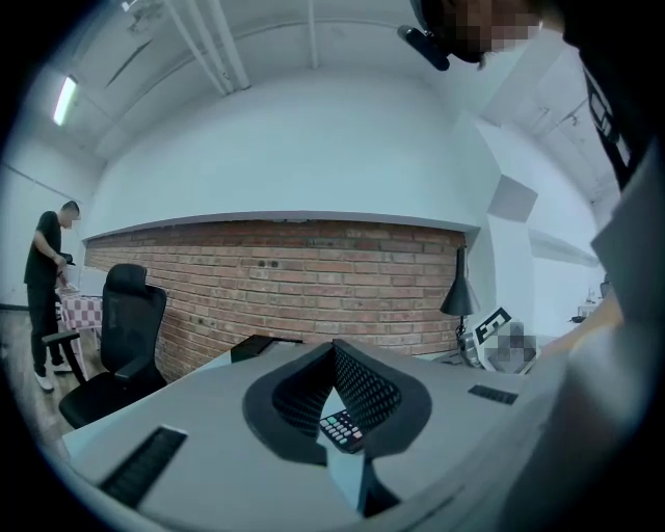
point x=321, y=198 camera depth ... 64.1 centimeters
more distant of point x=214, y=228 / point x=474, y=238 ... point x=214, y=228
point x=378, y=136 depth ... 69.4 centimeters
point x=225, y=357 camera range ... 52.8 centimeters
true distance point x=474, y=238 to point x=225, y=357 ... 133.9 centimeters
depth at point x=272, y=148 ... 69.0 centimeters
